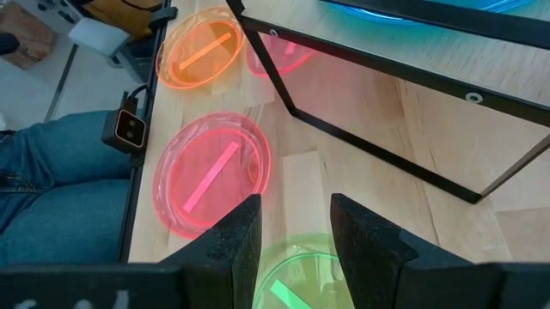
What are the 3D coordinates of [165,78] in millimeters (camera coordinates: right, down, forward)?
(-169, -123, 439)

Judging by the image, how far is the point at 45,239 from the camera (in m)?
0.477

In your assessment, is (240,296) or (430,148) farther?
(430,148)

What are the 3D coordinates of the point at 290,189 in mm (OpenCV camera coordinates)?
(19, 35, 299)

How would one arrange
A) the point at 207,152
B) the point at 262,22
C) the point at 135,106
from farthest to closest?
the point at 135,106 > the point at 207,152 > the point at 262,22

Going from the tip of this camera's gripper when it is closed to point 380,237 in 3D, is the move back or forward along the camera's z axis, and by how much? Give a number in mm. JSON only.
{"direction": "back", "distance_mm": 39}

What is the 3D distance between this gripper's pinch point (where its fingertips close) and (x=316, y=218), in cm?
17.7

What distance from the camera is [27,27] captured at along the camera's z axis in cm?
223.1

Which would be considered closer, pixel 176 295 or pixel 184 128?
pixel 176 295

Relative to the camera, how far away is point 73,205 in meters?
0.500

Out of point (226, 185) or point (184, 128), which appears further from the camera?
point (184, 128)

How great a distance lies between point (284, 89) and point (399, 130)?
0.125m

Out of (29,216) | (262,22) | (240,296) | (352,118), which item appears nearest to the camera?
(240,296)

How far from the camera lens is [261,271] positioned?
27.4 centimetres

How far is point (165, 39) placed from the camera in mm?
485

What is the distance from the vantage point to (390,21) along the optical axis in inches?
6.20

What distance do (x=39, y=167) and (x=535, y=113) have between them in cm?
72.7

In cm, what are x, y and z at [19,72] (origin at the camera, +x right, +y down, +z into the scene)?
(-212.1, -70.2, 231.8)

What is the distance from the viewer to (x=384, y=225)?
0.254ft

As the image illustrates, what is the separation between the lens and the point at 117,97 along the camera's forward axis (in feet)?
5.667

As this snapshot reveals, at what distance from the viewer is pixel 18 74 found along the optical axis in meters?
2.309

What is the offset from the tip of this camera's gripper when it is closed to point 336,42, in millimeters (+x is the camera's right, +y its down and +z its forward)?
(28, -87, 58)

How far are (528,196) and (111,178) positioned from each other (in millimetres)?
640

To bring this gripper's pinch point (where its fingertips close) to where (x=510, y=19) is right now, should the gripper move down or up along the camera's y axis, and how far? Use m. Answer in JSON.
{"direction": "up", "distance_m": 0.068}

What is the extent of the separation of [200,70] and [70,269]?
422 mm

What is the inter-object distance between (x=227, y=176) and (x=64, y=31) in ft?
9.471

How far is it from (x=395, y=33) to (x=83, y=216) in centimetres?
54.9
